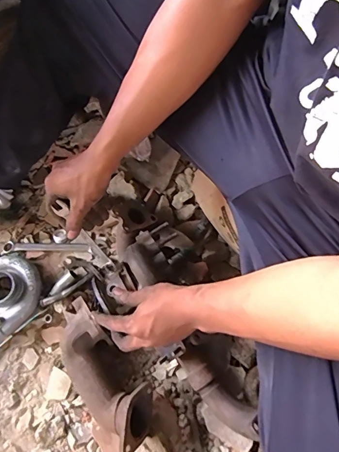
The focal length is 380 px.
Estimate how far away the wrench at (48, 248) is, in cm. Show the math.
Edge pixels: (4, 247), (90, 247)
Actual size across the line of sight ≈ 17.8 cm
Size in pixels = 90 - 4 = 86 px
Depth = focal length × actual size / size in pixels = 380 × 17.8 / 86 = 78.7 cm
